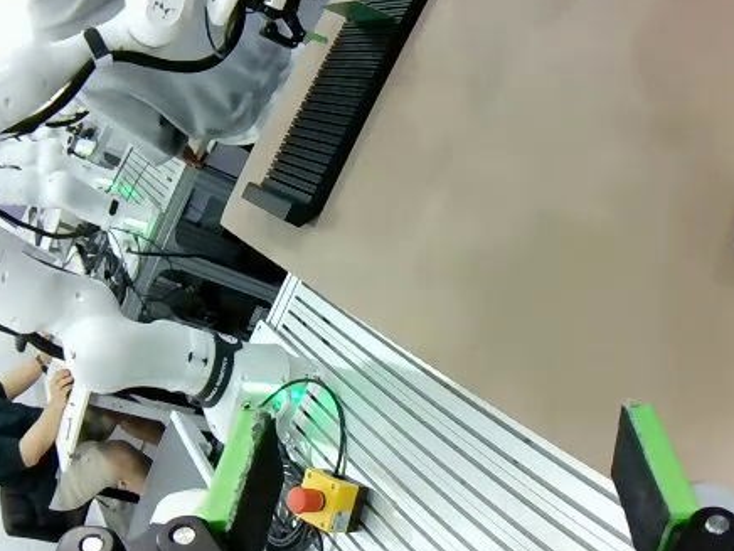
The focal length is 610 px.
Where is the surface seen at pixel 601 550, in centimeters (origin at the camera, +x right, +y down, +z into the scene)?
(23.8, 29.1, 55.6)

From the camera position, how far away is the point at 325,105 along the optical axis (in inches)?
36.38

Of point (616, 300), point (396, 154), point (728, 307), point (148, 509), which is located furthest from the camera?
point (148, 509)

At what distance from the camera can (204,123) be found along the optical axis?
1.51 meters

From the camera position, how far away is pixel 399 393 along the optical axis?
33.71 inches

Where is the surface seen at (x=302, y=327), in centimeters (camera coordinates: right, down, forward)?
(-11.8, 9.4, 109.1)

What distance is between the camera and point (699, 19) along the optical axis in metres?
0.48

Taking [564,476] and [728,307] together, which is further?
[564,476]

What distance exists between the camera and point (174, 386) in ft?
3.14

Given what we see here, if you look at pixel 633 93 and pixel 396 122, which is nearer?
pixel 633 93

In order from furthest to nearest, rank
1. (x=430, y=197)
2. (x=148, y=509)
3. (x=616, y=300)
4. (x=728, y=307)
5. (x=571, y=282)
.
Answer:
1. (x=148, y=509)
2. (x=430, y=197)
3. (x=571, y=282)
4. (x=616, y=300)
5. (x=728, y=307)

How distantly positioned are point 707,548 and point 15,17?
484.3 centimetres

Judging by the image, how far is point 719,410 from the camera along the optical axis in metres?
0.38

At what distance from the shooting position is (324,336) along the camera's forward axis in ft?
3.38

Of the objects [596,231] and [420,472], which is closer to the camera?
[596,231]

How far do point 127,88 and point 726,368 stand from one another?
53.09 inches

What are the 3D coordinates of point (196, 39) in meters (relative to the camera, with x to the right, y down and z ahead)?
(-0.391, -0.518, 1.249)

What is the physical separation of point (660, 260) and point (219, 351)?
2.408 feet

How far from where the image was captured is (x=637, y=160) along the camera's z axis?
0.50 m

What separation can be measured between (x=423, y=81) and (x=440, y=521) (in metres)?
0.58

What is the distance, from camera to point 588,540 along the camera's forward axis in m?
0.57

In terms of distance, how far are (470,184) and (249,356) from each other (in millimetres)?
544

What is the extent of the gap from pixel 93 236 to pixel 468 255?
7.484 ft
